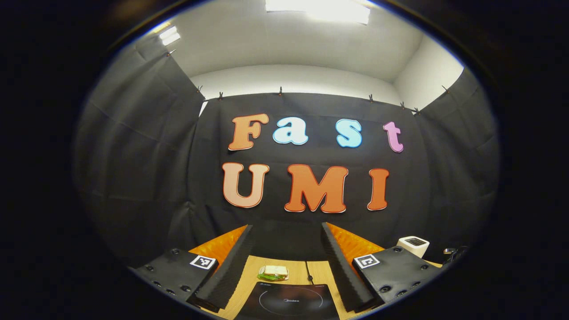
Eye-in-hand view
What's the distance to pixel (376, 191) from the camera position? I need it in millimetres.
Pixel (376, 191) sits about 730 mm away.
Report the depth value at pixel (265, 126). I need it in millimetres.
Close to 945 mm.
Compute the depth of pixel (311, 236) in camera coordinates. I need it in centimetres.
72.3 cm or so.
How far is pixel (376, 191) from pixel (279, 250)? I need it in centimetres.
That's roughly 73.2 cm.
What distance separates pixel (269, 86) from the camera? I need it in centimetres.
It's about 203.1 cm away.
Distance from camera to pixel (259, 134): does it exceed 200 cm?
no
